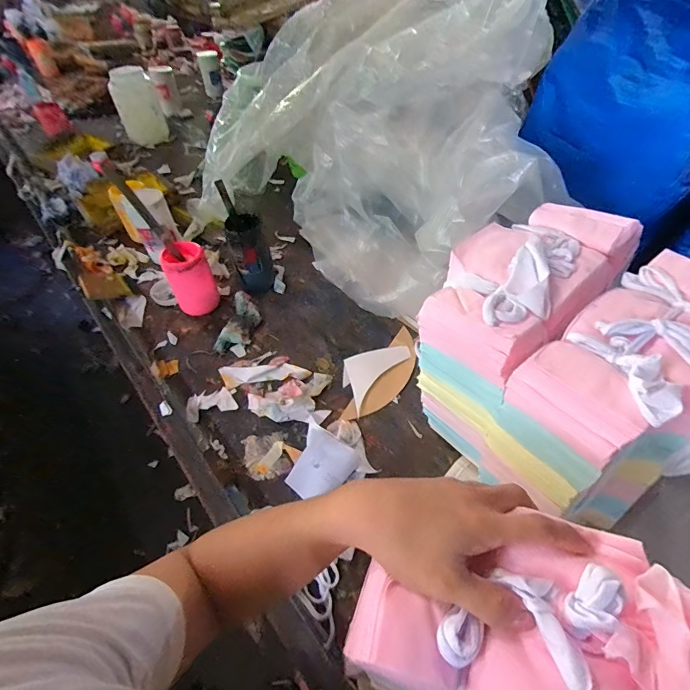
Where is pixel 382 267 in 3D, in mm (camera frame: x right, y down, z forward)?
(91, -188, 932)

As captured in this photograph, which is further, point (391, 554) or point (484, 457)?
point (484, 457)

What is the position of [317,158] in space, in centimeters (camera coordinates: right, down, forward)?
(-6.7, -45.3, 92.9)

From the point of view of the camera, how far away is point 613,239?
504 mm

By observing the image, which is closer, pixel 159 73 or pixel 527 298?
pixel 527 298

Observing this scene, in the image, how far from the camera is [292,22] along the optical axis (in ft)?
3.921

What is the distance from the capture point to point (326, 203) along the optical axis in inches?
38.54

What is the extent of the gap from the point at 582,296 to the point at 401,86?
2.132 feet

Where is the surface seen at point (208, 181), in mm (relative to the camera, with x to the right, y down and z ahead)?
(-407, -487, 1139)

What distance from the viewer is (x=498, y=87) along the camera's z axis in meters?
0.883

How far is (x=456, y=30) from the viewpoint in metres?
0.827

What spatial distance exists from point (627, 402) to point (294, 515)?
315 mm

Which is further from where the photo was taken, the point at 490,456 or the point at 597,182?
the point at 597,182

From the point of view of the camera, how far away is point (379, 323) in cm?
85.7

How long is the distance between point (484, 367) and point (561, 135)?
0.668 meters

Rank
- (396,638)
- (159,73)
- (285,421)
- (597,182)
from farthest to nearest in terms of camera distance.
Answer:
(159,73) > (597,182) > (285,421) > (396,638)

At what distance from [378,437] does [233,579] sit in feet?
1.266

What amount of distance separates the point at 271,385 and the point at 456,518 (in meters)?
0.545

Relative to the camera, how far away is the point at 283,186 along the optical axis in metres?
1.357

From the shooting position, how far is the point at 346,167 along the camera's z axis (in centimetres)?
87.8

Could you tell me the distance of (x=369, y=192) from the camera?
0.900 metres

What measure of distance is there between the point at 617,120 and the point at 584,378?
641 millimetres

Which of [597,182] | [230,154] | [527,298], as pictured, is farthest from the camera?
[230,154]
